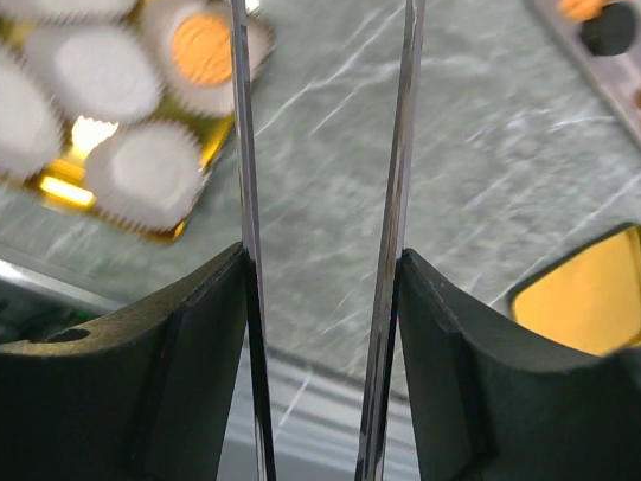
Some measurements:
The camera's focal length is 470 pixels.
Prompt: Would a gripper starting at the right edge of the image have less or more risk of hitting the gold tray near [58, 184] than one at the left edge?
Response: less

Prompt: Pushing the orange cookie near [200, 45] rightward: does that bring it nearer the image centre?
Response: yes

